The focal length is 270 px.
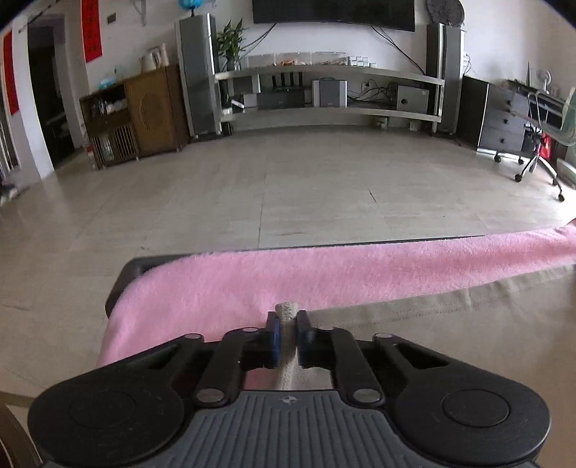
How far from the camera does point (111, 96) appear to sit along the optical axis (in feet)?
4.467

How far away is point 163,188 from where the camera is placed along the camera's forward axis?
1.254 m

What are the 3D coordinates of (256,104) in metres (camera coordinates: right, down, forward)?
(-0.243, -1.073, 1.700)

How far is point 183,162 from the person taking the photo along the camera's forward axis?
1.501 m

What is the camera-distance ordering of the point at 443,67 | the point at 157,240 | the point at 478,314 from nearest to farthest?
the point at 478,314 → the point at 157,240 → the point at 443,67

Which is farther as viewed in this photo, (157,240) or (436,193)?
(436,193)

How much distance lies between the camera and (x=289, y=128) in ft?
6.109

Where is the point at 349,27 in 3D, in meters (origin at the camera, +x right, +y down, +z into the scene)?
(0.427, -1.644, 1.395)

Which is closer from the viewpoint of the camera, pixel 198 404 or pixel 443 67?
pixel 198 404

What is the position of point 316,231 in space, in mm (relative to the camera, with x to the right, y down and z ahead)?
(88, -76, 908)

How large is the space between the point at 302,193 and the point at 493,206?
0.961 meters

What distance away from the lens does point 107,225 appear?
3.401 ft

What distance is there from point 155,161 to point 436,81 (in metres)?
2.071

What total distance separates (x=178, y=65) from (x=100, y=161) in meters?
0.961

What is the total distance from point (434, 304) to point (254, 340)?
5.20 inches

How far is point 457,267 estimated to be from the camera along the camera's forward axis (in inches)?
7.47

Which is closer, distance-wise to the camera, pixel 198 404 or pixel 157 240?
pixel 198 404

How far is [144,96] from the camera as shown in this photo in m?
1.359

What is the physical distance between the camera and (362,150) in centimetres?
148.7

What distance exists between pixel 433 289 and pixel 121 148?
6.998ft

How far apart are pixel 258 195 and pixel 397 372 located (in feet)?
3.608

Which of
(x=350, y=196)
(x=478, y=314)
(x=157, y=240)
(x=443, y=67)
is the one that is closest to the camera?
(x=478, y=314)

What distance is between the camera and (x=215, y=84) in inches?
59.19
